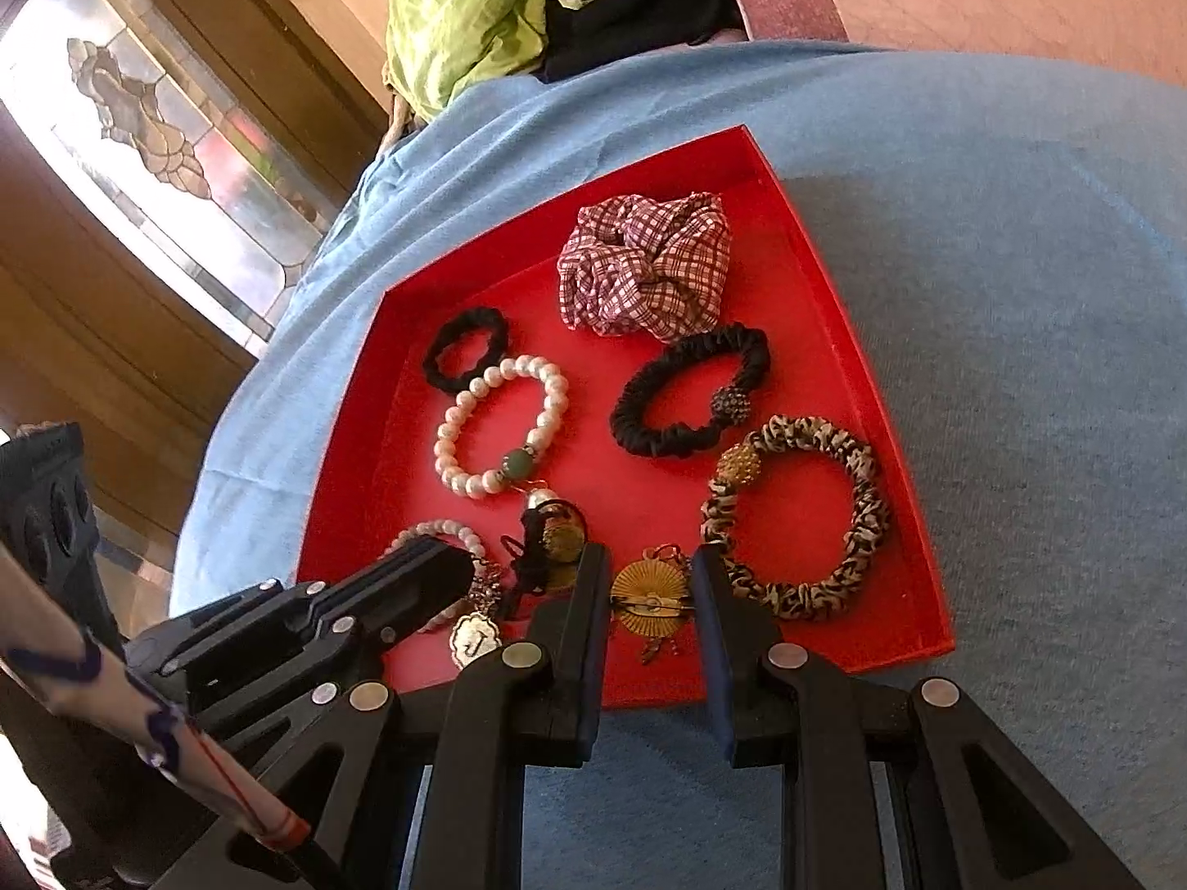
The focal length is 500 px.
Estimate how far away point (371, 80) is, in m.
0.789
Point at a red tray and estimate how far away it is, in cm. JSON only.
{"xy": [379, 485], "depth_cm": 23.5}
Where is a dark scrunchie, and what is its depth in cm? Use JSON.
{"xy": [729, 408], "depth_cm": 16.0}
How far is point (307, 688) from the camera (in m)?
0.090
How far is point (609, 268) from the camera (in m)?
0.189
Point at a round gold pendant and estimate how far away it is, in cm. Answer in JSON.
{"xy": [475, 634], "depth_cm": 15.1}
